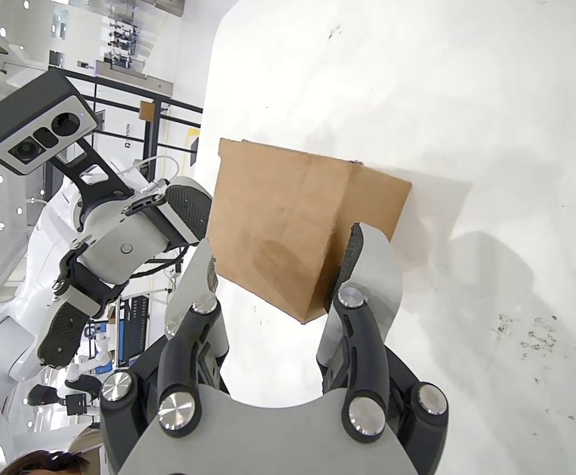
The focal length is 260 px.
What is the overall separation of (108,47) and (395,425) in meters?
5.243

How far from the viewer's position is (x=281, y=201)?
0.427 feet

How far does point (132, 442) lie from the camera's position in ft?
0.188

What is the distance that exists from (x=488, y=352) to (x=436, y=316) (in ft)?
0.098

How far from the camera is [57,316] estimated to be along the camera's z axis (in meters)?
0.143

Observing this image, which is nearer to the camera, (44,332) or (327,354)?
(327,354)

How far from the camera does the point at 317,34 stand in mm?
245

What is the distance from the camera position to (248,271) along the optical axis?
0.147 metres

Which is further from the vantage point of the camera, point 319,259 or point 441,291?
point 441,291

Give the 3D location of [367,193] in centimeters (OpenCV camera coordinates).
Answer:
(3.5, -2.0, 12.0)

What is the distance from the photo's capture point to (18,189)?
13.814 ft

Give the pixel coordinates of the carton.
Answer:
(278, 221)

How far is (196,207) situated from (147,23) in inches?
193.77

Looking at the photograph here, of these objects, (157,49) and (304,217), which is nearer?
(304,217)

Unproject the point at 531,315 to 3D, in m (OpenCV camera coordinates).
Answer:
(0.112, 0.036, 0.114)

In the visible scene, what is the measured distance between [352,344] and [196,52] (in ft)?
11.469

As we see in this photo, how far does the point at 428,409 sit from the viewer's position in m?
0.064

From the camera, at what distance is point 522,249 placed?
0.388 feet
